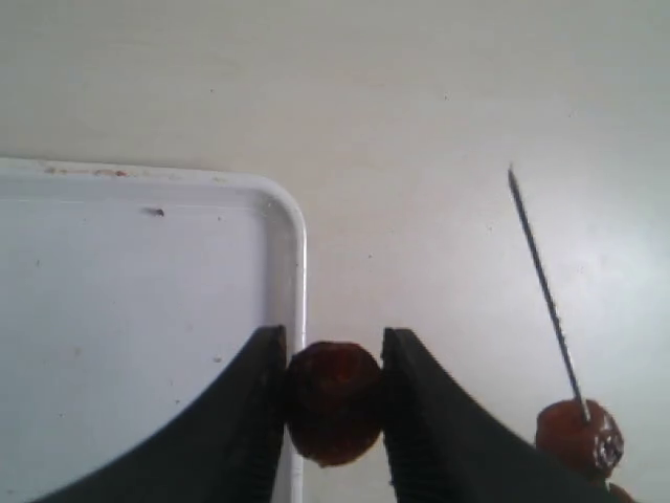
Between the spot at column 489, row 28 and the spot at column 604, row 99, which is further from where the shot was taken?
Answer:
Of the spot at column 604, row 99 and the spot at column 489, row 28, the one with the larger depth is the spot at column 604, row 99.
Between the spot at column 448, row 26 and the spot at column 42, row 235, which is further from where the shot was taken?
Answer:
Of the spot at column 42, row 235 and the spot at column 448, row 26, the one with the larger depth is the spot at column 448, row 26.
Between the spot at column 405, row 313 and the spot at column 504, row 462, which is further from where the shot was taken?
Answer:
Of the spot at column 504, row 462 and the spot at column 405, row 313, the one with the larger depth is the spot at column 405, row 313.
From the camera, how far is the spot at column 339, row 202?
Answer:
The distance from the camera to the spot at column 339, row 202 is 27.9 centimeters.
The spot at column 448, row 26 is how far from the spot at column 604, row 99?
Answer:
In the real scene, the spot at column 604, row 99 and the spot at column 448, row 26 are separated by 14.6 centimeters, point to point.
